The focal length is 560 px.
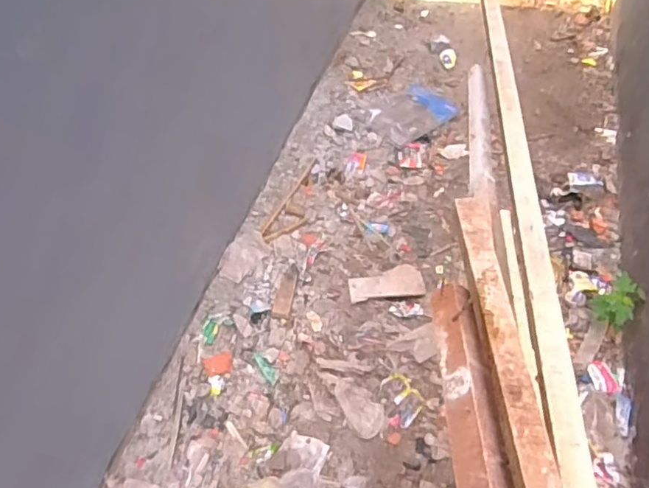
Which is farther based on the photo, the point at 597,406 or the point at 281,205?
the point at 281,205

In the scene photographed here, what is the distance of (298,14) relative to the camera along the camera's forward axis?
1926 mm

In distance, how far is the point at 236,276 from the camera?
164.9cm

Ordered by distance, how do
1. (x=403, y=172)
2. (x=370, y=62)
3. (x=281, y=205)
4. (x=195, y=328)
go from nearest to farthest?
(x=195, y=328) → (x=281, y=205) → (x=403, y=172) → (x=370, y=62)

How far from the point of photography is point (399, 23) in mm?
2555

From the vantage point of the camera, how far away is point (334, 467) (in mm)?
1364

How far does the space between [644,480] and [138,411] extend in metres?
1.18

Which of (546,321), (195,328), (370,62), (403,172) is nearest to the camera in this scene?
(546,321)

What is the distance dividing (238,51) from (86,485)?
1166 millimetres

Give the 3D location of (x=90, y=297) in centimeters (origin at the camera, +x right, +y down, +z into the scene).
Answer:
(-43.0, 9.8, 102.7)

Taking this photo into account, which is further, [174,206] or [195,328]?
[195,328]

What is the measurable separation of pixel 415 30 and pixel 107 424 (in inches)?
82.28

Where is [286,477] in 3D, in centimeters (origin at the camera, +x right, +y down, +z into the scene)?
(-8.9, 55.2, 132.0)

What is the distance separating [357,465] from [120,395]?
1.933 feet

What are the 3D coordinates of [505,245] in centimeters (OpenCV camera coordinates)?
(22.8, 0.1, 69.9)

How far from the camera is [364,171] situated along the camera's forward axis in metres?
1.98

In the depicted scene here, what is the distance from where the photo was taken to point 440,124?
2.17 meters

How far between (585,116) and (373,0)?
113.8 cm

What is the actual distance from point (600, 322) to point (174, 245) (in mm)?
1166

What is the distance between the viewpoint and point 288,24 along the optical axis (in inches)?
73.92

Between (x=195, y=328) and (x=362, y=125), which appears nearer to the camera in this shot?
(x=195, y=328)

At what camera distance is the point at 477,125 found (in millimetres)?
931

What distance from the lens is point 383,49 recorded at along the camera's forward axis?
95.68 inches
